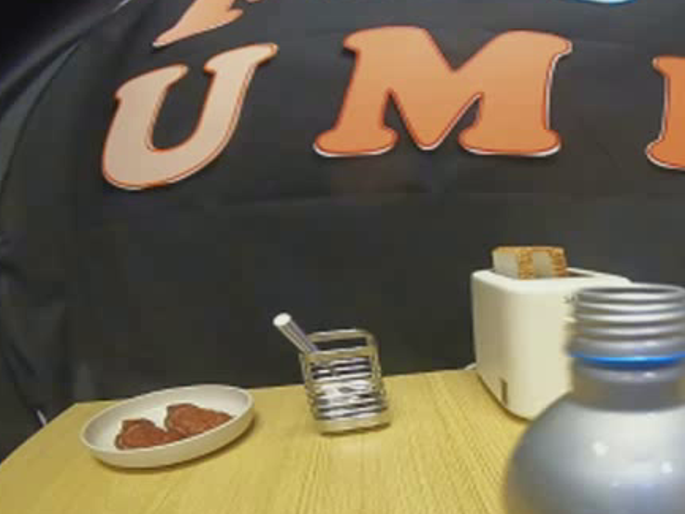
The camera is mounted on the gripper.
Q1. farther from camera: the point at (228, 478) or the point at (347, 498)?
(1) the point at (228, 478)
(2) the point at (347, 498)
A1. 1

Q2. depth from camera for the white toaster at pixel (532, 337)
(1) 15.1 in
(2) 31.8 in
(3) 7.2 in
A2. 1

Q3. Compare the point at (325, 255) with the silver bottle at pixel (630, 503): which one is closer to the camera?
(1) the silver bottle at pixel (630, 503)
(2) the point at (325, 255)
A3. 1

